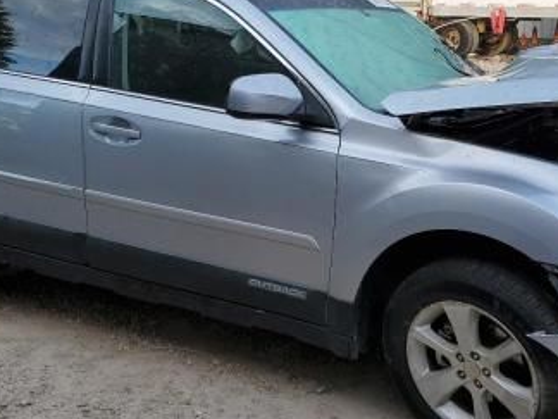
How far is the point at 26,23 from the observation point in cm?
435

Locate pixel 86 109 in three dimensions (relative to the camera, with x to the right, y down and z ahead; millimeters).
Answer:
(-808, -421, 4000)

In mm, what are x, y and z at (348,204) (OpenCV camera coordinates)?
(250, -18, 3328)

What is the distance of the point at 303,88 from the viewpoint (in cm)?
346

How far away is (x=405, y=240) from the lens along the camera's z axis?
3265mm

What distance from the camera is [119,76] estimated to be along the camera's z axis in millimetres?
3971

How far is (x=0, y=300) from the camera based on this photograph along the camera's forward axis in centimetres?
495

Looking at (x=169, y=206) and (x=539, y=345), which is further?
(x=169, y=206)

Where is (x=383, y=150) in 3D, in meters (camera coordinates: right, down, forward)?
(0.37, -0.21, 3.28)

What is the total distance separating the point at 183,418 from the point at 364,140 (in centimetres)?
129

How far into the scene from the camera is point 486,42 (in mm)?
20922

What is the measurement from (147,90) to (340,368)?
57.3 inches

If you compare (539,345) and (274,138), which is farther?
(274,138)

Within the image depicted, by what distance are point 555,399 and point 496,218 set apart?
61 cm

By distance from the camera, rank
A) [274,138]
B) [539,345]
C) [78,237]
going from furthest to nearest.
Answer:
1. [78,237]
2. [274,138]
3. [539,345]

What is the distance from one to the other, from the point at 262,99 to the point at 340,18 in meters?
0.86

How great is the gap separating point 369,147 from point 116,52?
130 centimetres

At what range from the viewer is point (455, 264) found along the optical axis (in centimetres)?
315

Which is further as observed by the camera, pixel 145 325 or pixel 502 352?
pixel 145 325

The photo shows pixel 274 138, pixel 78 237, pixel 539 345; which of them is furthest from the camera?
pixel 78 237

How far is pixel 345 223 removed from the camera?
3349 millimetres

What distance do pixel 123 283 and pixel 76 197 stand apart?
0.42 meters

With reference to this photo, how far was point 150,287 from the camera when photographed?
4.00m
